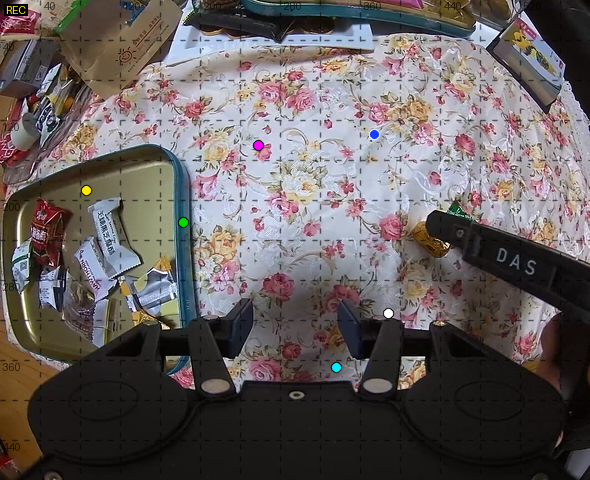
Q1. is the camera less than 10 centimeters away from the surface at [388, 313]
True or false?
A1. false

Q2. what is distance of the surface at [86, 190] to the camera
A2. around 24 centimeters

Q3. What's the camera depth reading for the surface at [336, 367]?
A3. around 22 centimeters

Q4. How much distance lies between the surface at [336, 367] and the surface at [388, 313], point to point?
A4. around 7 centimeters

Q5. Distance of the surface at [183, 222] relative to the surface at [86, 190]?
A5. around 15 centimeters

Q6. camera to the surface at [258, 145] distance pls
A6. around 24 centimeters

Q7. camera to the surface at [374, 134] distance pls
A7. around 24 centimeters

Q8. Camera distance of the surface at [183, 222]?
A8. around 22 centimeters

